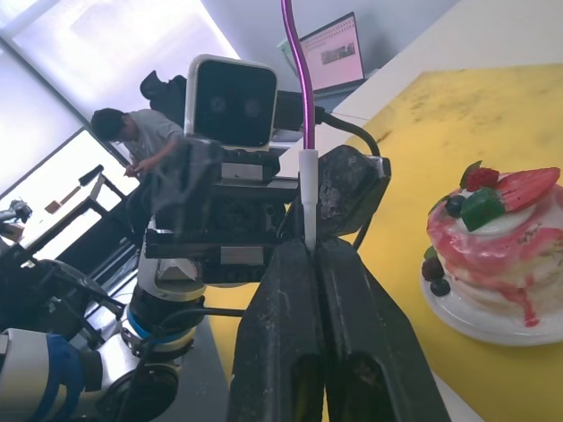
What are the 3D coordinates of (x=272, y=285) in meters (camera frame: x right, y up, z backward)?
(-0.002, -0.015, -0.072)

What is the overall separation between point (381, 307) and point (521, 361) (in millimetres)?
205

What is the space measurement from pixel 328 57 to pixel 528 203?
45.01 inches

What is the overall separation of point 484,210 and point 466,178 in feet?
0.105

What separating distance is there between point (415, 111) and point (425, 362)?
506 mm

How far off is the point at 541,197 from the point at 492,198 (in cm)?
2.3

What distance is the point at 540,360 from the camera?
20.6cm

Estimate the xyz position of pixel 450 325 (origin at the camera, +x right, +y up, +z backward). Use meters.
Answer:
(0.119, -0.081, -0.244)

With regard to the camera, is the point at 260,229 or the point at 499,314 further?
the point at 499,314

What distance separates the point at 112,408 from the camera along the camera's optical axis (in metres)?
0.295

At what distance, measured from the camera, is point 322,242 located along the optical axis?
0.291 ft

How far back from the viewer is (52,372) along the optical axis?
0.268m

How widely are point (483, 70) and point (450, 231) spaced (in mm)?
362

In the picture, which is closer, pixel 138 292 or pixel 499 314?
pixel 499 314

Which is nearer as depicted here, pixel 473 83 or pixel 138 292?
pixel 138 292

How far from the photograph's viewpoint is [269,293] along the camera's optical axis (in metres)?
0.070

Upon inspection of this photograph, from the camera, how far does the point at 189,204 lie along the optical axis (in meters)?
0.140

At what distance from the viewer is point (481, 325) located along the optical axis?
0.228m

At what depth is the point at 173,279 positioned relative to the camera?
285 millimetres

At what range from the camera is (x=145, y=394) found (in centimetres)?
30.2

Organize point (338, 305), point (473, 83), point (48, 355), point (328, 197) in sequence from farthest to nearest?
point (473, 83) > point (48, 355) > point (328, 197) > point (338, 305)

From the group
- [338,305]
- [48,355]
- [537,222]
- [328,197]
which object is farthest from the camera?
[48,355]

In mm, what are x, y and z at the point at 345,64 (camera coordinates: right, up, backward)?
(207, 476, -1131)
